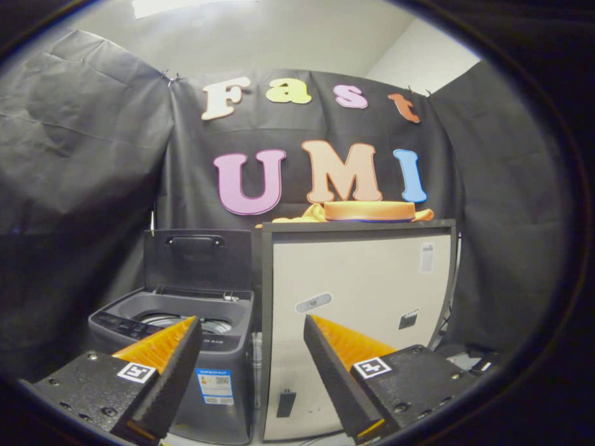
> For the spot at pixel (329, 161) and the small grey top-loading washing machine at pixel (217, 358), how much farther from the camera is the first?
575 mm
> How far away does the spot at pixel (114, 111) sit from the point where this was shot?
446 mm
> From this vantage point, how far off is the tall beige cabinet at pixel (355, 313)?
304 mm
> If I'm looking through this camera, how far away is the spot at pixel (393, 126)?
931 mm
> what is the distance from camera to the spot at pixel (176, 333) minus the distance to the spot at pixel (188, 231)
-465 mm
